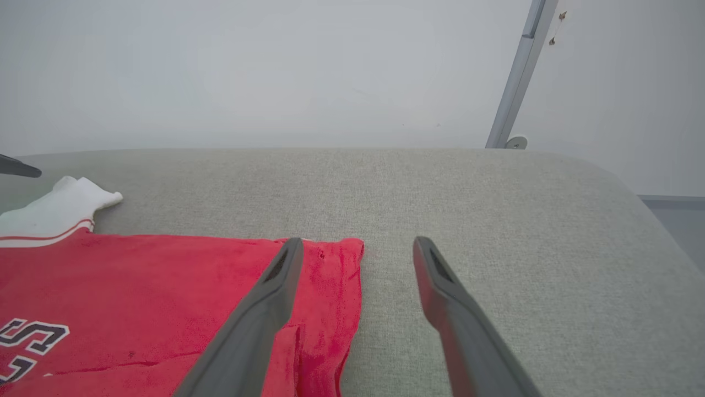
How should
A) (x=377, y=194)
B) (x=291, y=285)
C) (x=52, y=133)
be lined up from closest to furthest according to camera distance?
(x=291, y=285) → (x=377, y=194) → (x=52, y=133)

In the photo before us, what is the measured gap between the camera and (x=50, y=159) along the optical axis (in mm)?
427

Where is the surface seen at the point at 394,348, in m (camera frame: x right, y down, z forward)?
(0.029, 0.104, 0.191)

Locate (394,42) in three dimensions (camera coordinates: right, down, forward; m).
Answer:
(0.068, -0.251, 0.429)

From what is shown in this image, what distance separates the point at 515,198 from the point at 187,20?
1.748 ft

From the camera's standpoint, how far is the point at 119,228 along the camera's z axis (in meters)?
0.29

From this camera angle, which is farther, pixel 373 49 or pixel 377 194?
pixel 373 49

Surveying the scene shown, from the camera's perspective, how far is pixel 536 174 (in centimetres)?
32.5

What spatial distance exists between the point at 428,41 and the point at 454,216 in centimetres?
30.9

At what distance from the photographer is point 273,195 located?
307 mm

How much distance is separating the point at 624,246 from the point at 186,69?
65.2 cm

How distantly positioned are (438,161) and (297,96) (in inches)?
11.62

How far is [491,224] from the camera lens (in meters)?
0.27

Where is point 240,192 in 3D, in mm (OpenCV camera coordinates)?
(-129, -9, 315)

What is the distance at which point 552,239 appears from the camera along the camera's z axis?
252 millimetres

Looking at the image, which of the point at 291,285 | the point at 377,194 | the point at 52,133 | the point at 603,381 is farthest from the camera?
the point at 52,133

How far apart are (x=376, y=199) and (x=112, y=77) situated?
0.56 metres

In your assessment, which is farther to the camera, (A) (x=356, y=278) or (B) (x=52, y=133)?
(B) (x=52, y=133)

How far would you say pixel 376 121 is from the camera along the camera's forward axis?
1.726 ft

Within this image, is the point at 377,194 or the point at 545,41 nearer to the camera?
the point at 377,194

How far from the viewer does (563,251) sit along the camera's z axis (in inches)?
9.52

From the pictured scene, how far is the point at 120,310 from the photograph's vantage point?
21.1 centimetres

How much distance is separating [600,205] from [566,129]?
0.35m
